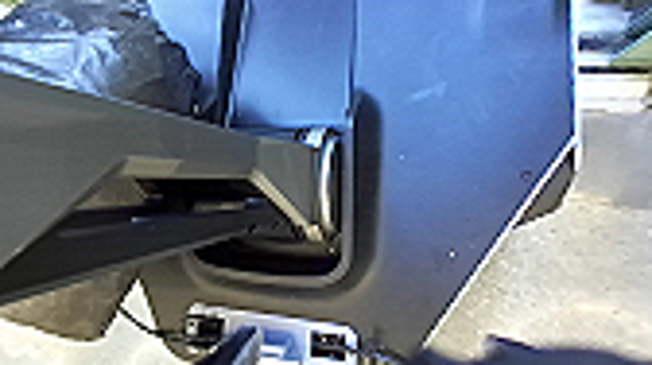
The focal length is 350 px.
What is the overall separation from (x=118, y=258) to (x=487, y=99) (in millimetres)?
359

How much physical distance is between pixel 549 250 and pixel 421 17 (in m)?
0.47

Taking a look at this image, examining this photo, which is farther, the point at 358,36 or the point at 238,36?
the point at 238,36

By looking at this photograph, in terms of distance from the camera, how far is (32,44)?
277 millimetres

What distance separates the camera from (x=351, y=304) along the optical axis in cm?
38.9

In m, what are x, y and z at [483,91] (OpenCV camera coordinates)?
(0.167, -0.097, 0.371)

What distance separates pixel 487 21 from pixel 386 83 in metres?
0.12

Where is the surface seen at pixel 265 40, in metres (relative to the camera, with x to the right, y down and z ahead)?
(-0.083, -0.200, 0.494)

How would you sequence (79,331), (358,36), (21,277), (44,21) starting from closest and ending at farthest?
1. (21,277)
2. (44,21)
3. (79,331)
4. (358,36)

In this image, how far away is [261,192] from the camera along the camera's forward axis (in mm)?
289

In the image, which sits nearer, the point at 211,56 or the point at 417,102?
the point at 417,102

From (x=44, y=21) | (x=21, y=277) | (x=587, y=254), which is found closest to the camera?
(x=21, y=277)

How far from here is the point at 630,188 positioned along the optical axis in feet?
1.90

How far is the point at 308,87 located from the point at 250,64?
0.10m

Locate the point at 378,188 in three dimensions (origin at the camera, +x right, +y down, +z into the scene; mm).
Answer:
(59, 6, 389)

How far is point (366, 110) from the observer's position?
1.310 feet

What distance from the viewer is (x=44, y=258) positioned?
0.13 metres

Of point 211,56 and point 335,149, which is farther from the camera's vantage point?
point 211,56

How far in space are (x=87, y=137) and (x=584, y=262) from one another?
0.72m

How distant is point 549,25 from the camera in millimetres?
356

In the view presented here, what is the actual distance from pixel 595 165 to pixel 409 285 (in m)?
0.45

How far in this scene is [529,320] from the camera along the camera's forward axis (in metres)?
0.61

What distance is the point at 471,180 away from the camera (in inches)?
14.47
